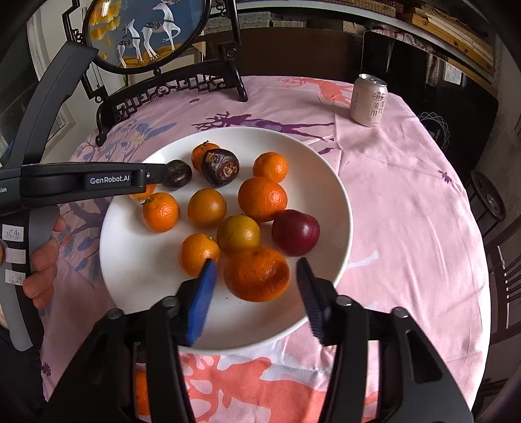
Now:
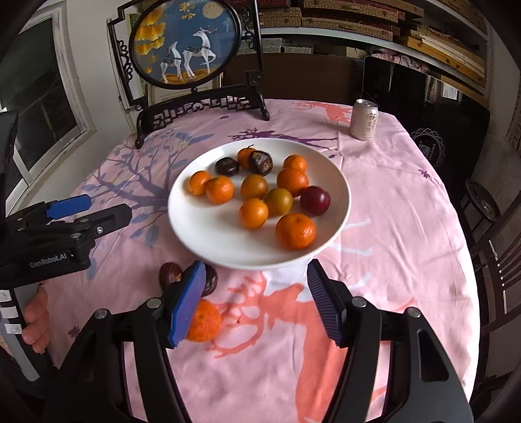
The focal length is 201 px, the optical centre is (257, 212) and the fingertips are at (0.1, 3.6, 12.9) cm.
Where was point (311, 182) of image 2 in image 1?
[292, 198]
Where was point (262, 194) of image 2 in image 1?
[216, 221]
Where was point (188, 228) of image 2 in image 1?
[117, 269]
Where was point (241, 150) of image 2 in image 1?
[196, 147]
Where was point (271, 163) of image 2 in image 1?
[236, 165]
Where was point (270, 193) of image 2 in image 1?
[224, 224]
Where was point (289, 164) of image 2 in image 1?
[261, 168]
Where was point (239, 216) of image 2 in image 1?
[179, 258]
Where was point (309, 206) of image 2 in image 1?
[285, 241]
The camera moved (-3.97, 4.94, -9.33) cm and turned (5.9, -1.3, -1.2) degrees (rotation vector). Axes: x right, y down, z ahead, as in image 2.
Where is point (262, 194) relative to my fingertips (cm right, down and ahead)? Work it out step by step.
Match in image 1: (216, 221)
Lens distortion: small
With the camera's turn undone = (216, 221) rotated by (-5.9, 1.3, 1.2) degrees = (220, 241)
Parallax in y = 241 - 194 = 47 px
Pixels from centre = 241 - 212 = 29 px
Depth = (focal length * move down - pixels from centre * move ahead) / parallax = (201 * 4.94 - 29 * (-9.33)) / 47 = (992.94 - (-270.57)) / 47 = 1263.51 / 47 = 26.9 cm
Right of the camera = (x - centre x) * depth / focal length = (262 - 257) * 26.9 / 201 = 0.7 cm
Down from the camera = (y - centre y) * depth / focal length = (194 - 212) * 26.9 / 201 = -2.4 cm
Offset = (right, down, depth) - fingertips = (0.7, -2.4, 26.9) - (0.1, 3.6, 12.9) = (0.6, -6.0, 14.0) cm
Between the fingers? no
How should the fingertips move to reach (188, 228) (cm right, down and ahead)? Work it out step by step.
Match in image 1: (117, 269)
Lens distortion: too large to triangulate
Estimated depth ~ 24.7 cm
Right of the camera ~ -9.0 cm
Down from the camera ~ 2.1 cm
Offset = (right, down, depth) - fingertips = (-9.0, 2.1, 24.7) - (0.1, 3.6, 12.9) = (-9.1, -1.5, 11.8) cm
Between the fingers? no
